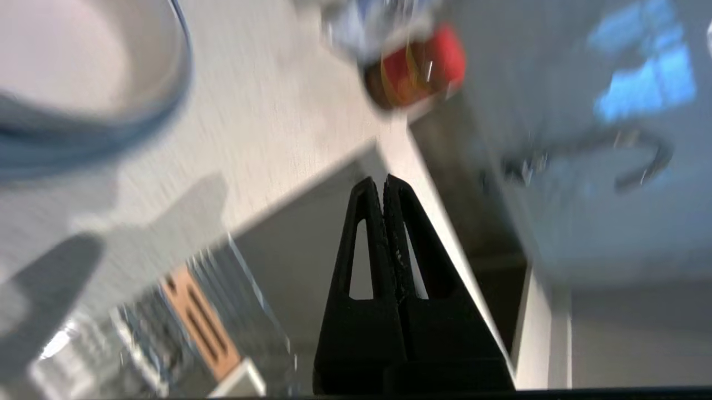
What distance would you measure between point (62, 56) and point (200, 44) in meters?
0.121

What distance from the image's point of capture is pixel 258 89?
1.217 ft

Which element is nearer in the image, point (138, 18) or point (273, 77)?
point (138, 18)

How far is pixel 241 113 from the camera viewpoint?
1.127ft

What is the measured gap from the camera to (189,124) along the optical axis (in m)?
0.295

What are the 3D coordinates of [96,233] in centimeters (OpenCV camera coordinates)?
(-15.9, 1.7, 22.2)

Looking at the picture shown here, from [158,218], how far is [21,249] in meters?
0.074

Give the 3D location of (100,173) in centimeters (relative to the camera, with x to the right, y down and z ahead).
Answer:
(-16.5, -2.1, 23.3)

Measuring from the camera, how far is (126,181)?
0.244m

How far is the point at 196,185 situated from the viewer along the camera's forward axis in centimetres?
28.4

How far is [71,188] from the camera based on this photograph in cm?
21.9

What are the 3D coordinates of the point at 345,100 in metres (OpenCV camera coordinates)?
(-0.014, -0.142, 0.490)

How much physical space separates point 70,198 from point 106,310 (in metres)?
0.071

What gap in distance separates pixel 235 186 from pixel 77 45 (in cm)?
14.1

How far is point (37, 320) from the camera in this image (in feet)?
0.637

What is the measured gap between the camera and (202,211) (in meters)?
0.281

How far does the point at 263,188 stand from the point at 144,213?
109 mm

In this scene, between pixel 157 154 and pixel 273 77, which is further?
pixel 273 77

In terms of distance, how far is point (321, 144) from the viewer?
42.3 centimetres

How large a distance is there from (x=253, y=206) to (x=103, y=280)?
5.02 inches
